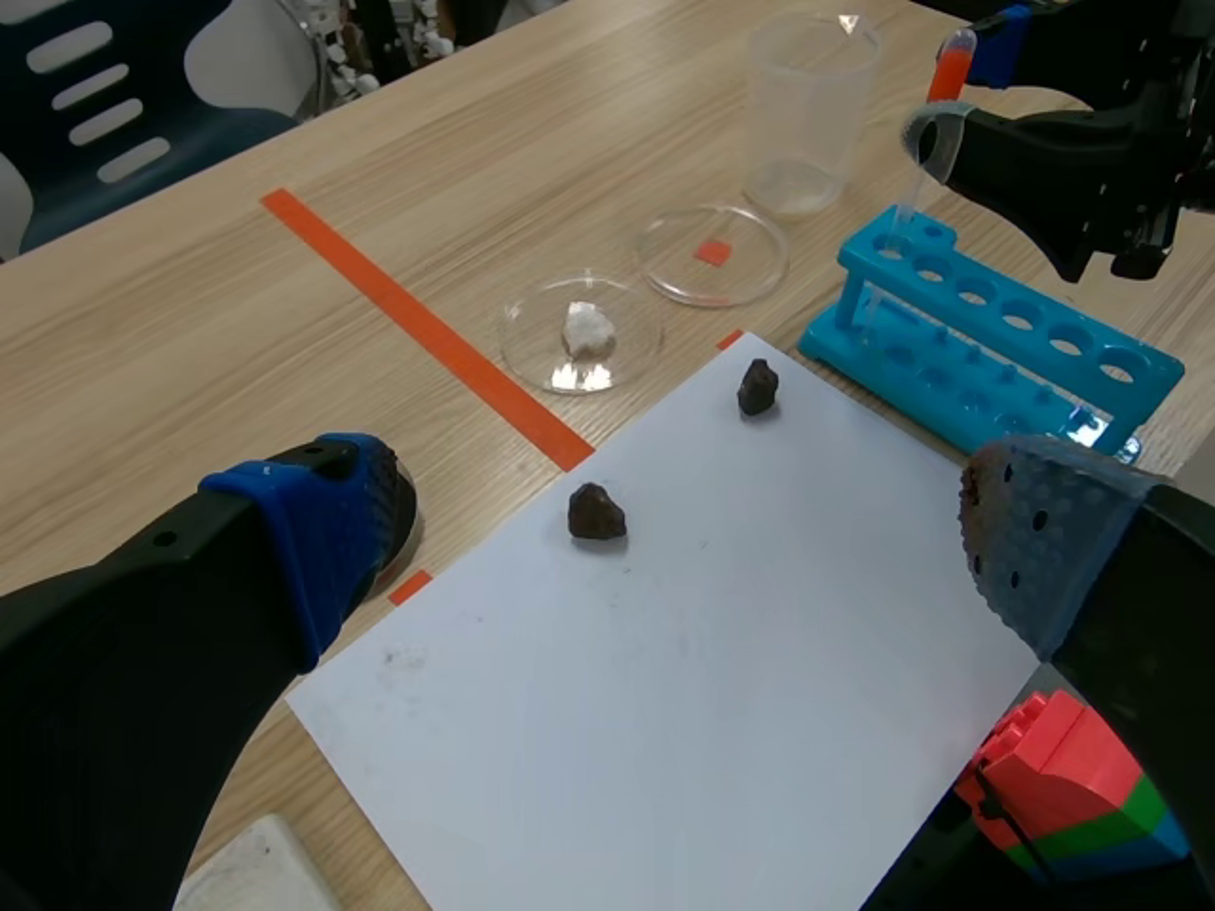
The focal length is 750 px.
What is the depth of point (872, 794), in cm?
28.2
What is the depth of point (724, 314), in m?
0.435
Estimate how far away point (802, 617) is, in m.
0.324
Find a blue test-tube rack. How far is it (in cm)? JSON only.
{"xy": [990, 369], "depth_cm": 38.4}
